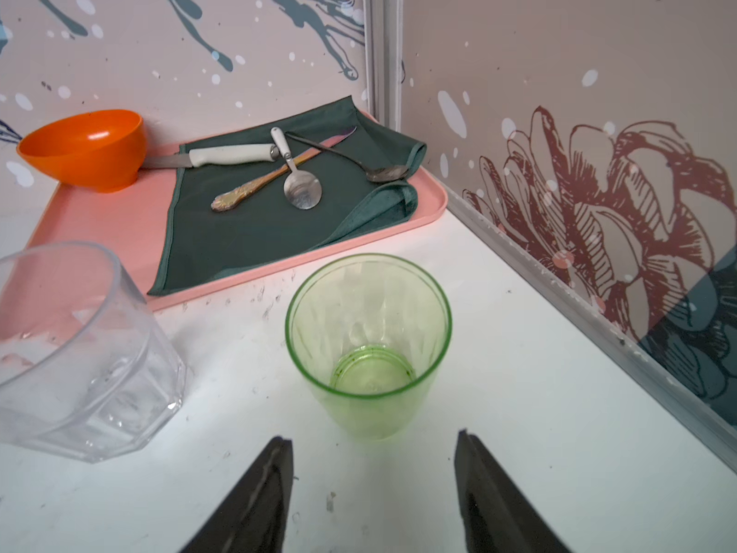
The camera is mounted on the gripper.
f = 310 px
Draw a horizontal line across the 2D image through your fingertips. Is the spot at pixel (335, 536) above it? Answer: No.
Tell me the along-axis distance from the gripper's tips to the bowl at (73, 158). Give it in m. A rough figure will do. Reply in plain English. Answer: Measured along the approach axis, the fingertips are short of the bowl at (73, 158) by 0.25 meters.
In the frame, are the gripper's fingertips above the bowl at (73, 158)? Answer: No.
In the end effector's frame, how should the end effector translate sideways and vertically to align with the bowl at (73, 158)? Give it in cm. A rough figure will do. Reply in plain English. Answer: Aligning the claw with the bowl at (73, 158) in gripper coordinates takes 29 centimeters to the left and 5 centimeters up.
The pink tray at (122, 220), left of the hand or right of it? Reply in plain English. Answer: From the hand's current position, the pink tray at (122, 220) is to the left.
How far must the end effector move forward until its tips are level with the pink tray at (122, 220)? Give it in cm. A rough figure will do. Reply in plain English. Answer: Measured along the approach axis, the fingertips are short of the pink tray at (122, 220) by 24 centimeters.
